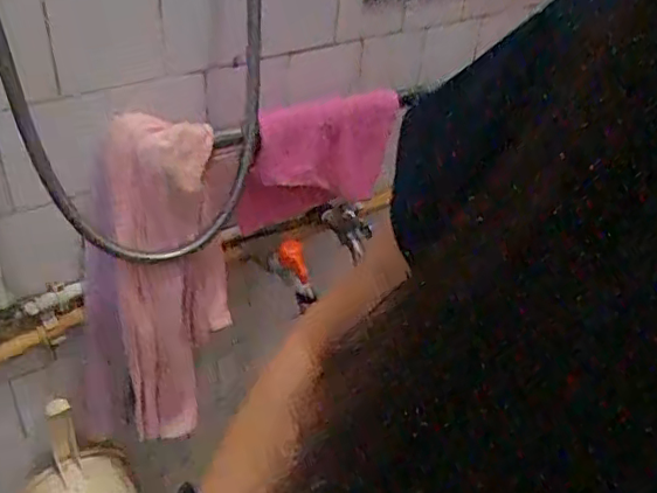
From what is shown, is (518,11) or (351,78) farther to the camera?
(518,11)

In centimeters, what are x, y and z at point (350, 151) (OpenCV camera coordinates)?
(2.5, -10.9, 75.7)

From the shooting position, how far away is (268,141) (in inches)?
26.04

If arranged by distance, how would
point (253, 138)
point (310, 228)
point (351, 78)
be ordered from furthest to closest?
point (310, 228) > point (351, 78) > point (253, 138)

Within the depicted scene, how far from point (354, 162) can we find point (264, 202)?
0.125 metres

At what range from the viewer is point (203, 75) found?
0.687m

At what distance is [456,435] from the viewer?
22.33 inches

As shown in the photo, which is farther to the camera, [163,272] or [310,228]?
[310,228]

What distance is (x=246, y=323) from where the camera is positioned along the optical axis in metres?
0.903

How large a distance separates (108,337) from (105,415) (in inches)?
4.98

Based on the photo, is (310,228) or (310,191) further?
(310,228)

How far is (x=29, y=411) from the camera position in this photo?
764mm

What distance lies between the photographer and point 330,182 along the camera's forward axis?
774 mm

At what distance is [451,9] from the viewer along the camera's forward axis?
816 millimetres

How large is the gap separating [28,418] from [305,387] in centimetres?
47.3

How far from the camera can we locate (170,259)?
0.680 m

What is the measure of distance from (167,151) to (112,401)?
36.6 centimetres

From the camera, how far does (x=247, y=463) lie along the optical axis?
17.29 inches

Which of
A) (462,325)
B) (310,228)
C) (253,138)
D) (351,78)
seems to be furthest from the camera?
(310,228)

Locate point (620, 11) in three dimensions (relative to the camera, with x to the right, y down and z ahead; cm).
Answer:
(20.0, -16.2, 45.2)

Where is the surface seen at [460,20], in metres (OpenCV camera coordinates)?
(0.166, -0.286, 0.833)

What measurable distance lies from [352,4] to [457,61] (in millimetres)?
205

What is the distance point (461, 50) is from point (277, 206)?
13.00 inches
